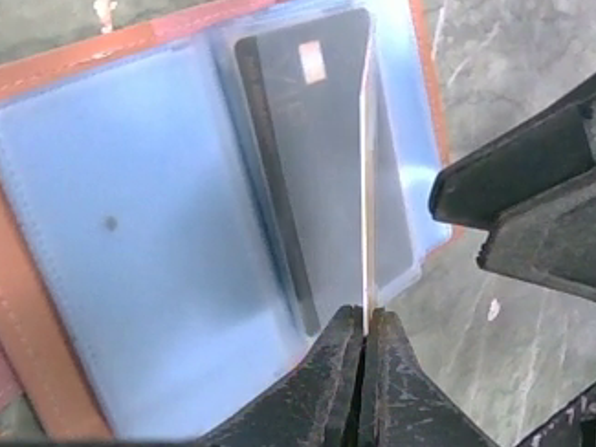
How far from the camera would you say the spot at pixel (417, 149) is (cm)? Tell me briefly.

Maybe 23.6 cm.

I'd like the distance from the camera to the spot at pixel (173, 266). (Unit: cm) Tell me briefly.

Somewhere near 17.6 cm.

distance from camera to the spot at pixel (30, 8) (cm)? Tell me briefly.

Depth: 15.7 cm.

whether the spot at pixel (320, 363) is farther from the viewer than the spot at pixel (171, 162)

No

What's the depth to the spot at pixel (442, 301) (cm)? Tell me briefly.

Depth: 27.6 cm.

